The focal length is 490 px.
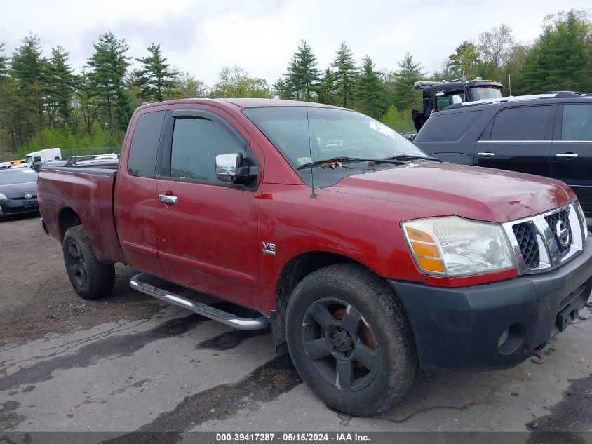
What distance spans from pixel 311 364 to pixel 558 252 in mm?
1494

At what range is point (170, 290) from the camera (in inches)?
204

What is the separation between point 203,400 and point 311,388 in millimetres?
688

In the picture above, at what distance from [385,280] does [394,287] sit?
0.34 ft

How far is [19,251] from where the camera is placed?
8.20 m

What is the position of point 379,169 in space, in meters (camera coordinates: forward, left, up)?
(3.20, -0.54, 0.34)

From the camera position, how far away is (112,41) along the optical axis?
55.6 meters

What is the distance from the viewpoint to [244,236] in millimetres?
3149

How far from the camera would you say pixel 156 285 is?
5267 millimetres

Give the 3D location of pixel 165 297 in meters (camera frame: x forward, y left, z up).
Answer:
(3.96, 1.05, -0.60)

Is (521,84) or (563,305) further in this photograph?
(521,84)

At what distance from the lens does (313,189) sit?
9.41 feet

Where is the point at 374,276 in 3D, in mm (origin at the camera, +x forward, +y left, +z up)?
(2584, -414, -283)

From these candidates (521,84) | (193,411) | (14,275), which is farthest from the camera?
(521,84)

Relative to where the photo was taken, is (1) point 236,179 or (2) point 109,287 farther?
(2) point 109,287

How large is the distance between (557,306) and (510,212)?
0.52 meters

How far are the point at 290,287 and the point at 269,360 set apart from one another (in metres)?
0.77

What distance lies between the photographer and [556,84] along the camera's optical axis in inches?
1632

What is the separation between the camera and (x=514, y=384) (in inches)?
120

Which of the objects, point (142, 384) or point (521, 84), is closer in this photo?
point (142, 384)

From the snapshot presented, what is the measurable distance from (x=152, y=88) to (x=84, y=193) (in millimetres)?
51780

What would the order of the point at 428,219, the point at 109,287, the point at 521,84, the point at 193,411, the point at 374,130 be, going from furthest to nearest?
the point at 521,84 → the point at 109,287 → the point at 374,130 → the point at 193,411 → the point at 428,219

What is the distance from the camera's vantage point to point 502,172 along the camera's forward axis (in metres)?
3.21
